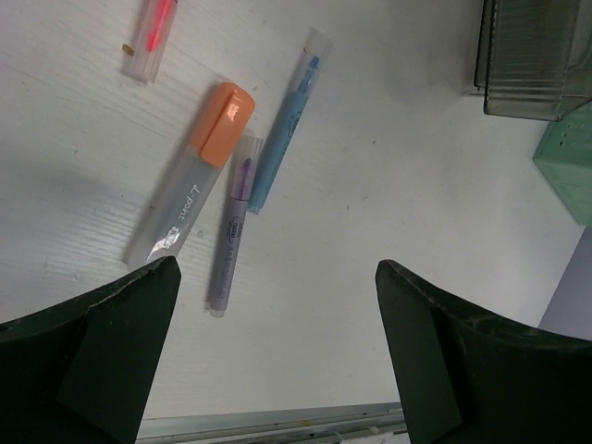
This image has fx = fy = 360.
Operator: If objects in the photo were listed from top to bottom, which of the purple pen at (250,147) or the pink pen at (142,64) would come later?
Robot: the purple pen
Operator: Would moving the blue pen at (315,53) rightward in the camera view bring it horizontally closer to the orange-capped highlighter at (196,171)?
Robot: no
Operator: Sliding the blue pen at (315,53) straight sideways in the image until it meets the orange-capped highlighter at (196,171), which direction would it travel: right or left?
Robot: left
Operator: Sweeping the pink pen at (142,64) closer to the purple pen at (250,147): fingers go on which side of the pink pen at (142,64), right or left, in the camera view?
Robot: left
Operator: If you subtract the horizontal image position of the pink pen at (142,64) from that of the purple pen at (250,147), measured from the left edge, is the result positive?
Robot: yes
